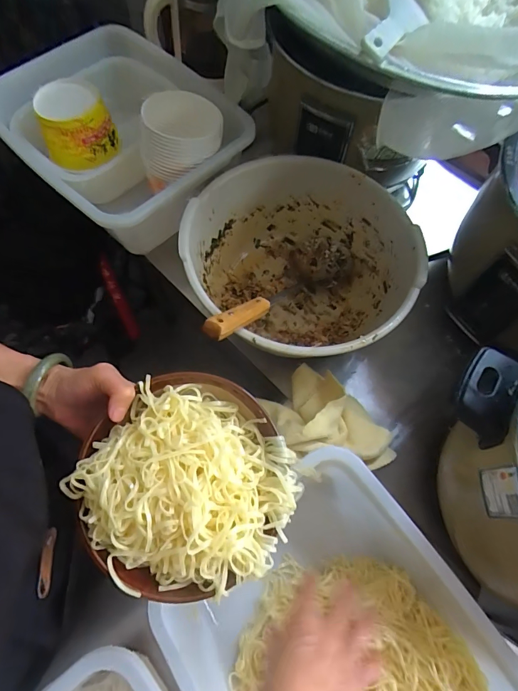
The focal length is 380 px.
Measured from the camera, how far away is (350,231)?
0.636 metres

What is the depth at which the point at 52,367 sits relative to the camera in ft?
1.220

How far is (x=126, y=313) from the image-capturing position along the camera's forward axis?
114.1cm

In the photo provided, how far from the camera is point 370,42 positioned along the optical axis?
1.187 feet

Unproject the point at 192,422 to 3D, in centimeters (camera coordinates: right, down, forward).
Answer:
(-5.7, 6.6, 32.8)

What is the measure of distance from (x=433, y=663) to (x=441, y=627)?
4.1cm

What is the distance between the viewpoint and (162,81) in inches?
28.11

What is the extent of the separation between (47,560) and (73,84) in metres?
0.680

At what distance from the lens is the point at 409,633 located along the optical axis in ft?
1.313

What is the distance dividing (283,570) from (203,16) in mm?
898

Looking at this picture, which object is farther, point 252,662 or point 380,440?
point 380,440

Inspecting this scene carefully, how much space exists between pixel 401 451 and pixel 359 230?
1.186 ft

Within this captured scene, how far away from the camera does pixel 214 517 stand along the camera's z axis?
1.015 feet

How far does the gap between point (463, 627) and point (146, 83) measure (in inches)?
37.71

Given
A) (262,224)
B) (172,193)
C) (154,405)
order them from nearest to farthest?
(154,405) < (172,193) < (262,224)

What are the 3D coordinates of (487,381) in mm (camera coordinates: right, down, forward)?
(241, 38, 404)

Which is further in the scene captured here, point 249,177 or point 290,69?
point 290,69

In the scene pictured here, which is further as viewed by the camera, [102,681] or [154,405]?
[102,681]

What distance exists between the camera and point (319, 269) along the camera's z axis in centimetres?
66.5

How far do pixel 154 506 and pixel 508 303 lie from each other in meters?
0.518

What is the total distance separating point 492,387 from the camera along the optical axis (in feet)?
1.306

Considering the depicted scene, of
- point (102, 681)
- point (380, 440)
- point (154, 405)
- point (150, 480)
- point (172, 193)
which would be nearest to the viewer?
point (150, 480)

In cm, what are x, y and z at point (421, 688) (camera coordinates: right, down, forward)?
(15.7, 33.3, 37.1)
